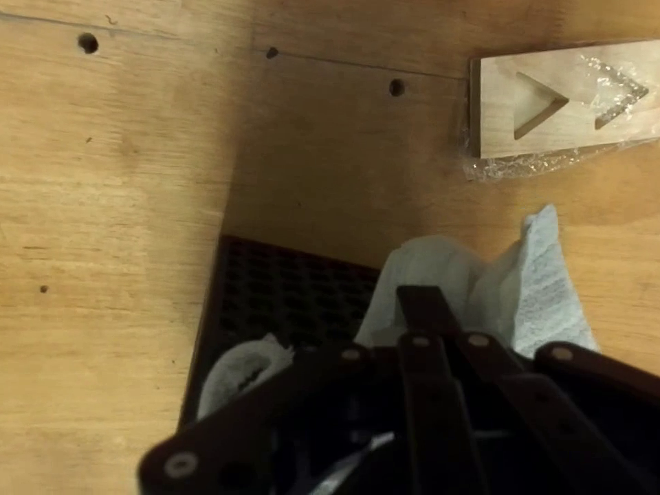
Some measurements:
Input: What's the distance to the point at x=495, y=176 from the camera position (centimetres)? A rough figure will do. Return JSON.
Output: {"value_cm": 30}
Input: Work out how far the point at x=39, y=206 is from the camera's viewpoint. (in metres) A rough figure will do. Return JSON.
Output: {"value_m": 0.27}
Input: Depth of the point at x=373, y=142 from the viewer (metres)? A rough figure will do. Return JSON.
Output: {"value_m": 0.28}
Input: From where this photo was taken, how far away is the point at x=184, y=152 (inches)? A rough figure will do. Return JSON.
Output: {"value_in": 11}
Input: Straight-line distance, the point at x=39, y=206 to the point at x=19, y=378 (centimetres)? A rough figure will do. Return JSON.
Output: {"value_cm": 10}
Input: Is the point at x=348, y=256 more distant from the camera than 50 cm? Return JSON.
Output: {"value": false}
